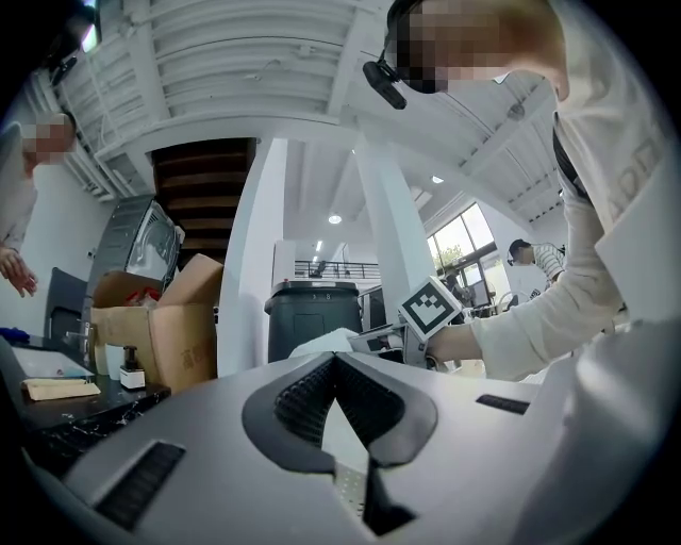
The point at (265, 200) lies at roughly 1.20 m from the camera.
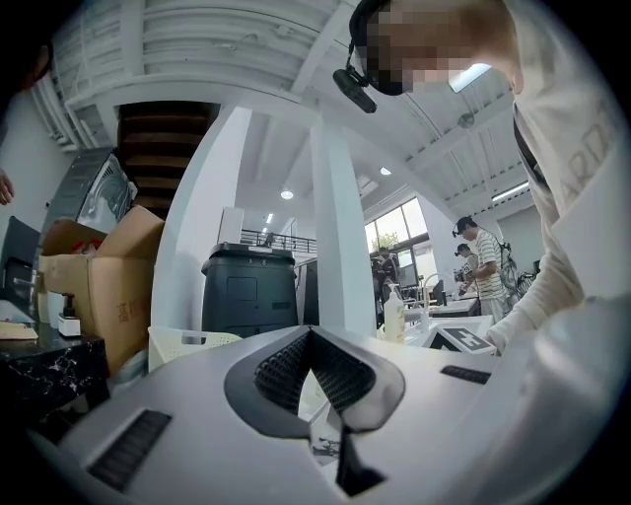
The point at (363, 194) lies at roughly 6.32 m from the camera.
